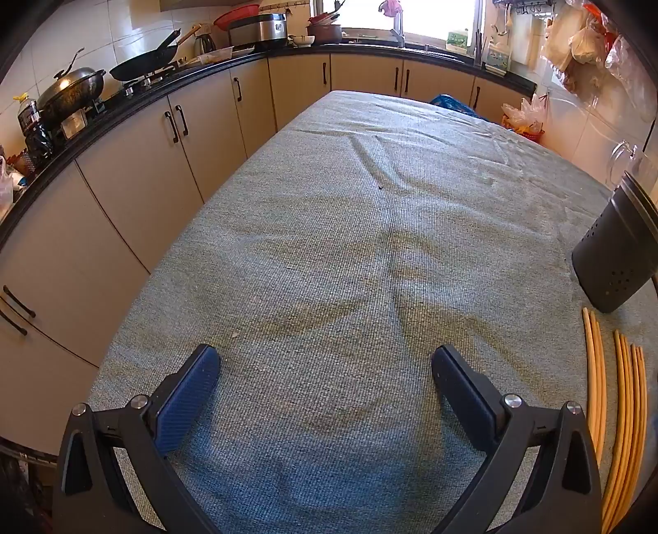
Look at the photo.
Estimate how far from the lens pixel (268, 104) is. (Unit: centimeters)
116.0 cm

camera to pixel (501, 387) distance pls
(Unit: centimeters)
9.4 cm

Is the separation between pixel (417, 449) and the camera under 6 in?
yep

